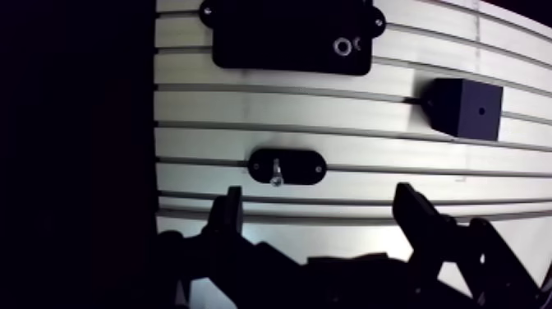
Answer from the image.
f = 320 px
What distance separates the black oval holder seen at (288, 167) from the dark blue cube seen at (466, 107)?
0.244 m
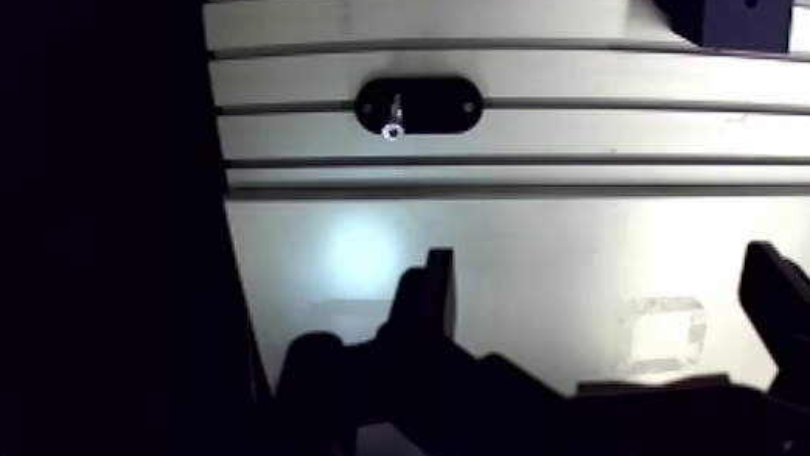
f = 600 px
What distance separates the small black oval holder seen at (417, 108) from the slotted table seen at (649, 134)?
0.198 m
